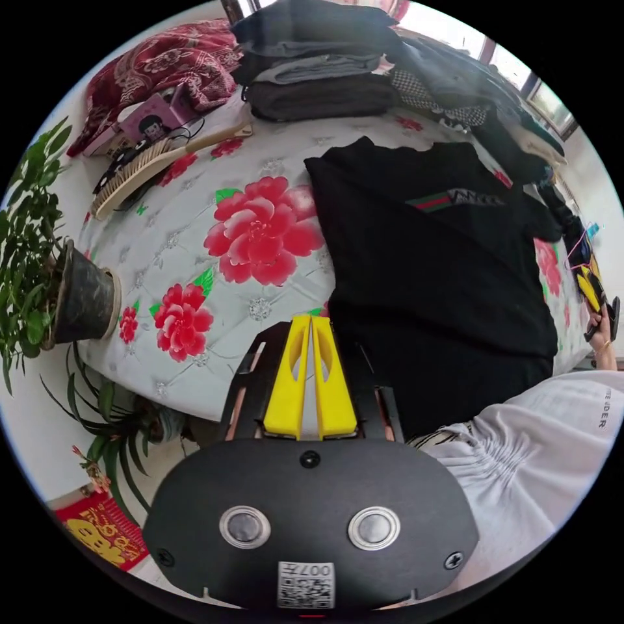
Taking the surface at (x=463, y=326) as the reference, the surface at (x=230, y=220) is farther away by 4.8 cm.
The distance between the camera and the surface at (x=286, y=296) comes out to 26.7 cm.
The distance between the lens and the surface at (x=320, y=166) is 24.8 cm.
